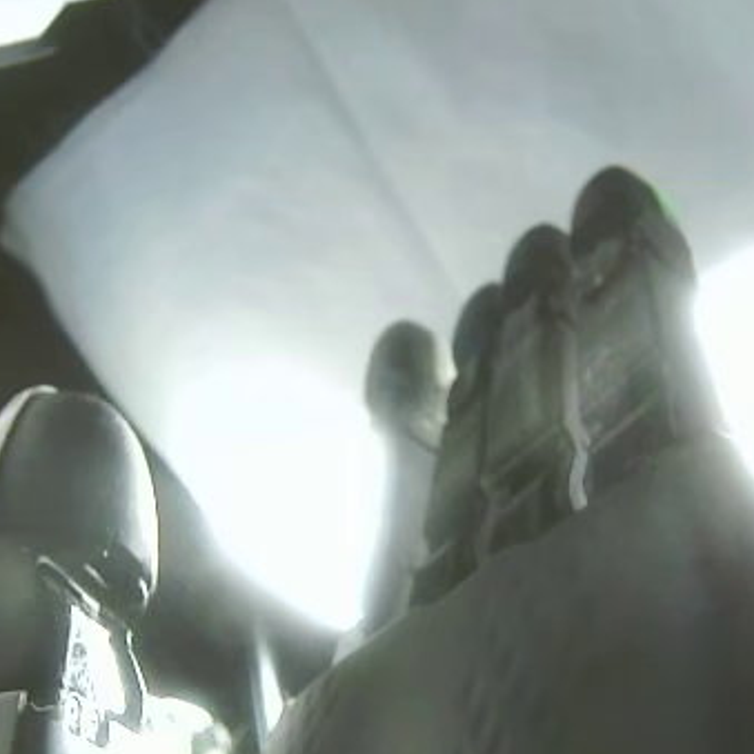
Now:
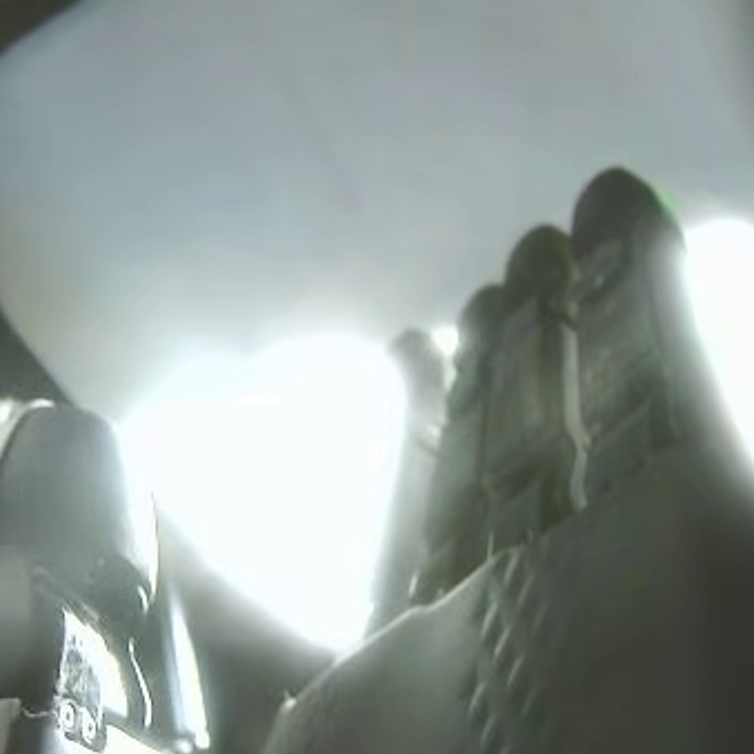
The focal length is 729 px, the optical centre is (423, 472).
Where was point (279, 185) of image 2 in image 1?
[344, 228]
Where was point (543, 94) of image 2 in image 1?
[613, 107]
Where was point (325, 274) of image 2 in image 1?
[394, 315]
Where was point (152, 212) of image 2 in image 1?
[224, 265]
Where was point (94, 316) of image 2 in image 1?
[175, 371]
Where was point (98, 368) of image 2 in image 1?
[181, 421]
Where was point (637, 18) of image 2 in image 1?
[712, 15]
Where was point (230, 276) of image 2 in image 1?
[300, 323]
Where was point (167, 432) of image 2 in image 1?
[248, 482]
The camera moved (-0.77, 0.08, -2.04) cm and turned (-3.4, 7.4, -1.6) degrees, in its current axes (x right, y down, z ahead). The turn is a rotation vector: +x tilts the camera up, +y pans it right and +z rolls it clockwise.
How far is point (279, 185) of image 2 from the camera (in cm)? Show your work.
In image 1: (344, 228)
Lens distortion: small
Corrected for the turn = (344, 228) rotated by (3.4, -7.4, 1.6) degrees = (252, 169)
Shift in x = 252 - 279 = -27 px
Pixels from centre = 252 - 423 = -171 px
Depth = (focal length * move right - pixels from centre * move ahead) / shift = (729 * (-0.77) - (-171) * (-2.04)) / (-27) = (-561.33 - 348.84) / (-27) = -910.17 / (-27) = 33.7 cm
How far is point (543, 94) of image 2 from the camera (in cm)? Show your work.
In image 1: (613, 107)
Lens distortion: small
Corrected for the turn = (613, 107) rotated by (3.4, -7.4, 1.6) degrees = (530, 66)
Shift in y = 66 - 94 = -28 px
Pixels from centre = 66 - 472 = -406 px
Depth = (focal length * move down - pixels from centre * move ahead) / shift = (729 * 0.08 - (-406) * (-2.04)) / (-28) = (58.32 - 828.24) / (-28) = -769.92 / (-28) = 27.5 cm
